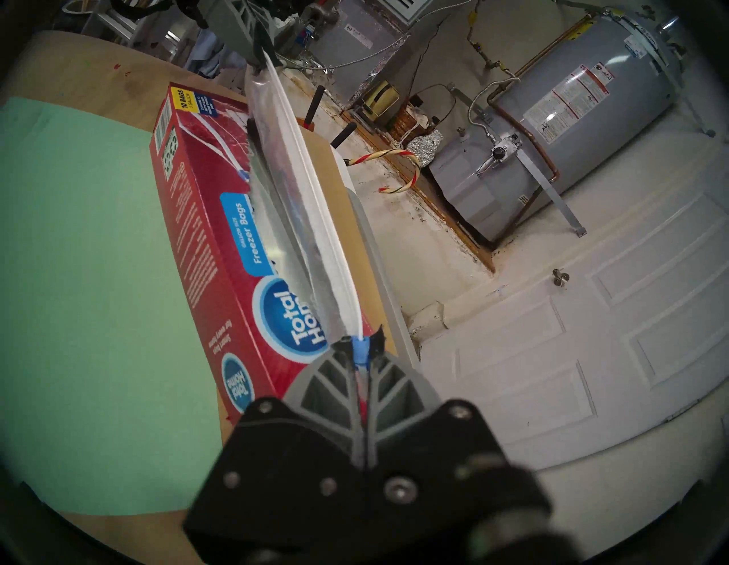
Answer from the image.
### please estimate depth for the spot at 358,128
I'd say 120.3 cm.

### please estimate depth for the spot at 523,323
I'd say 116.3 cm.

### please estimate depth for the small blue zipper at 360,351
I'd say 11.5 cm.

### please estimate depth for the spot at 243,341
I'd say 13.3 cm.

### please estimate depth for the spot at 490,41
I'd say 135.7 cm.

